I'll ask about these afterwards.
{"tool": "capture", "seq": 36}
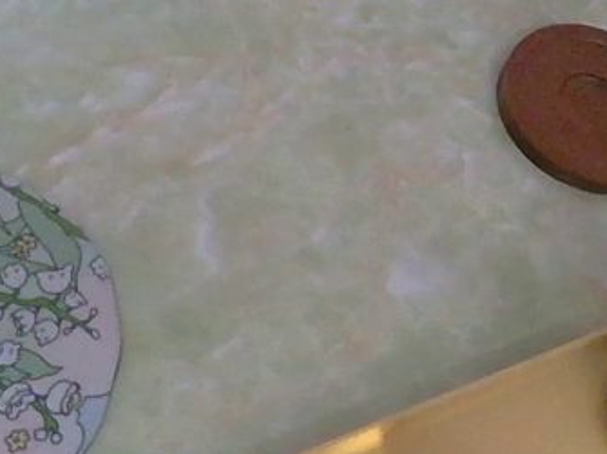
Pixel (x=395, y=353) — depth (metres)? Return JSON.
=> {"result_m": 0.332}
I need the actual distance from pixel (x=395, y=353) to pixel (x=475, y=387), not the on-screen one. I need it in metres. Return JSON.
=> {"result_m": 0.040}
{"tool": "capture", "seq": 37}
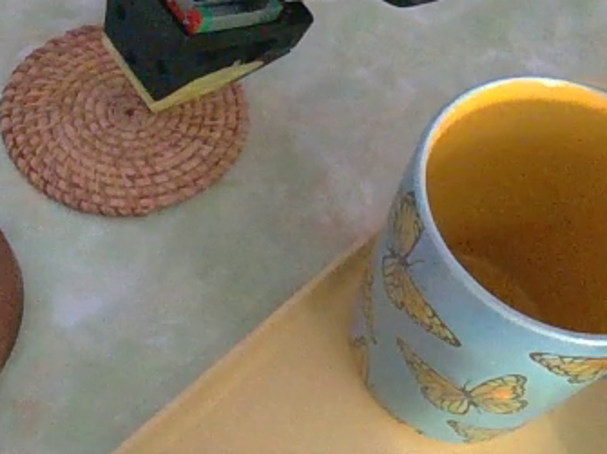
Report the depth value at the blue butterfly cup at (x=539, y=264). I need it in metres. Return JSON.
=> {"result_m": 0.274}
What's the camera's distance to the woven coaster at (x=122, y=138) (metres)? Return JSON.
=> {"result_m": 0.317}
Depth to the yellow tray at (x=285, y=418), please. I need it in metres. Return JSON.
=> {"result_m": 0.264}
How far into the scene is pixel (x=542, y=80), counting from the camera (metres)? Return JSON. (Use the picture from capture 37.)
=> {"result_m": 0.207}
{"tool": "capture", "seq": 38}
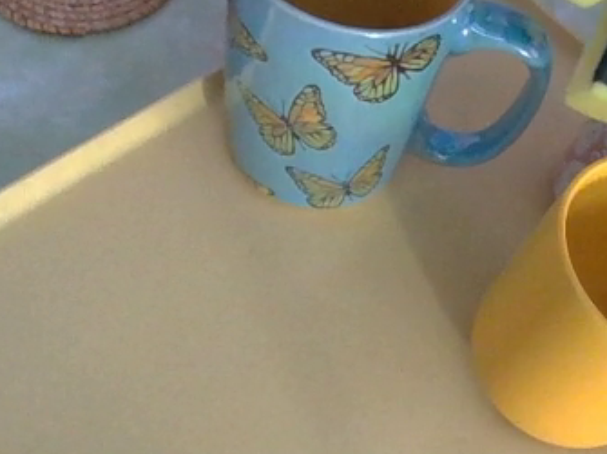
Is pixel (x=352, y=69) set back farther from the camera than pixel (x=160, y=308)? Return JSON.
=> {"result": false}
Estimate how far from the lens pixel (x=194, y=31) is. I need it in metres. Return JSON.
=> {"result_m": 0.375}
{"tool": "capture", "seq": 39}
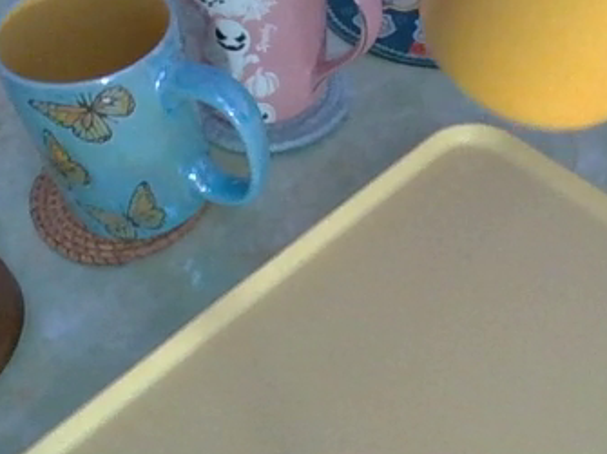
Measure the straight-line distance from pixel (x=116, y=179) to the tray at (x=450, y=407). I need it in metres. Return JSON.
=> {"result_m": 0.195}
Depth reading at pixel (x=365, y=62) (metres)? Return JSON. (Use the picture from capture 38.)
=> {"result_m": 0.238}
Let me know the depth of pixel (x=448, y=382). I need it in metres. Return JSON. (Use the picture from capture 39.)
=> {"result_m": 0.338}
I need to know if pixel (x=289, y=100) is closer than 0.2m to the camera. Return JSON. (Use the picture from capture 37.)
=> {"result": false}
